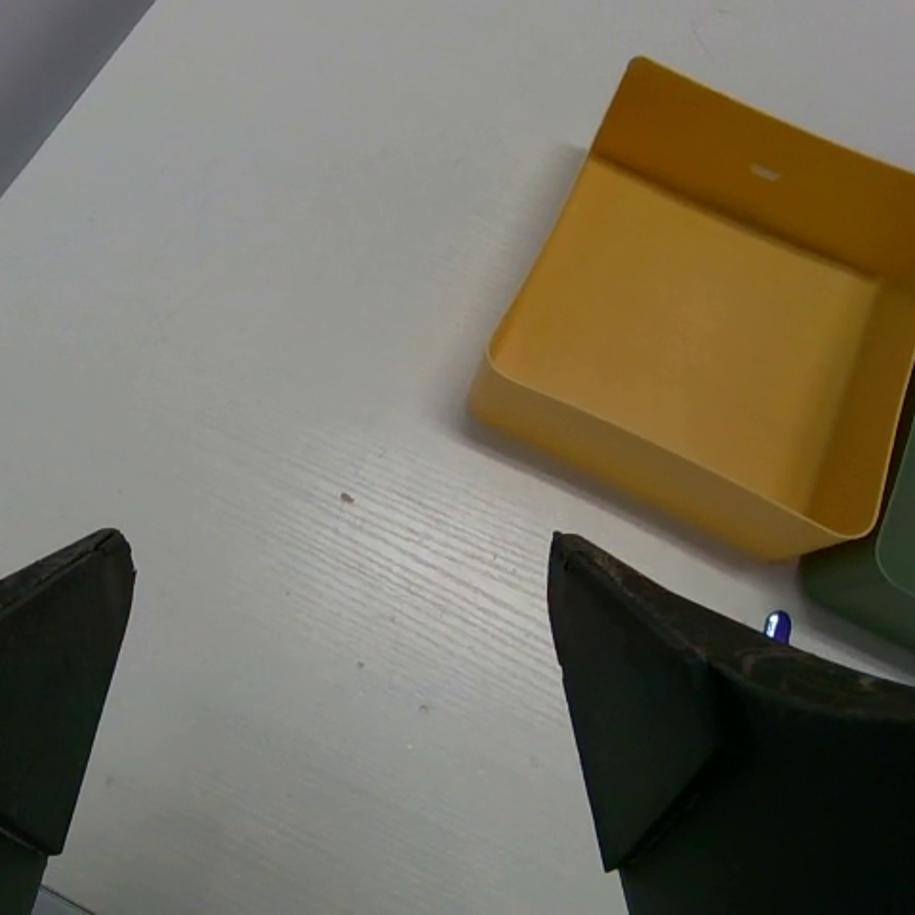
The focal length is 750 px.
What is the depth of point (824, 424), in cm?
39.1
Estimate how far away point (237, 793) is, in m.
0.323
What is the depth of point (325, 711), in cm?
33.6
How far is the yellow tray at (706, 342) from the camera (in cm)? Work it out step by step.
Physical span ≈ 20.6 cm
Edges: (653, 503), (806, 133)
Span in pixels = √((806 - 653)² + (503 - 133)²) = 400 px
Distance = focal length · physical span / span in pixels = 750 · 20.6 / 400 = 38.6 cm
